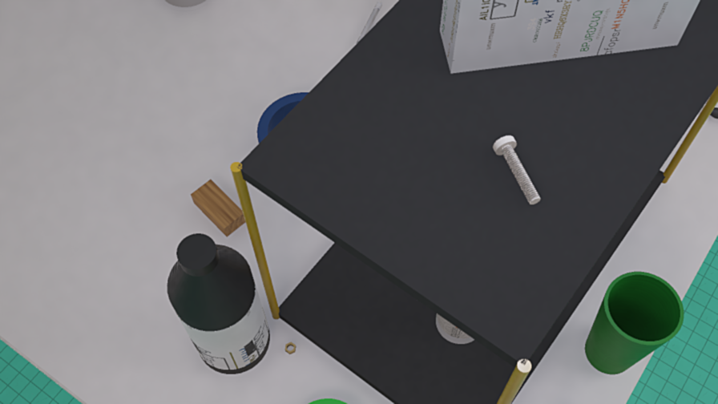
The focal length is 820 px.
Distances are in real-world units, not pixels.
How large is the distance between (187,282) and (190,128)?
0.312 metres

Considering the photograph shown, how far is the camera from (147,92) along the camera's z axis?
36.45 inches

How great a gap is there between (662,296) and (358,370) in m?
0.276

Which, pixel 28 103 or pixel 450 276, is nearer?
pixel 450 276

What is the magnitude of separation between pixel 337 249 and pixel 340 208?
0.283m

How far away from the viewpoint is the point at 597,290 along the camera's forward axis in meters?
0.804

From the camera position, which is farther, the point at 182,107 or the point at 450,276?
the point at 182,107

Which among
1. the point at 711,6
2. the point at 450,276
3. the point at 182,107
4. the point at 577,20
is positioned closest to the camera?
the point at 450,276

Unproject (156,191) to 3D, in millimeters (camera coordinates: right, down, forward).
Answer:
(-214, -11, 863)

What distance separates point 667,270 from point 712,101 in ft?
0.583

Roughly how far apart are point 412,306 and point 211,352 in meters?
0.197

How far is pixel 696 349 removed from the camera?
1427 mm

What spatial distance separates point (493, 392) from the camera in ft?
2.439

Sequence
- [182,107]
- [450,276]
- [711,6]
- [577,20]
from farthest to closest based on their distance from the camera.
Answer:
1. [182,107]
2. [711,6]
3. [577,20]
4. [450,276]

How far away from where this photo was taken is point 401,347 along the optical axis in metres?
0.765

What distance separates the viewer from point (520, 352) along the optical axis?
487 mm

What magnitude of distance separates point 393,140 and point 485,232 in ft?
0.300

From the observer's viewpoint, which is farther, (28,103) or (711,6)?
(28,103)

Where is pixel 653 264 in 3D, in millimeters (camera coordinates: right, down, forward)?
(295, 62, 817)

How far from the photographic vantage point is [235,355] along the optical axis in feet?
2.373

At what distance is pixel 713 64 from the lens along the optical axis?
0.590m

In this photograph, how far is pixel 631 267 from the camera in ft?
2.675

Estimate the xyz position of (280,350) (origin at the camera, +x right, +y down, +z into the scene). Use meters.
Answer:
(-0.075, 0.142, 0.777)
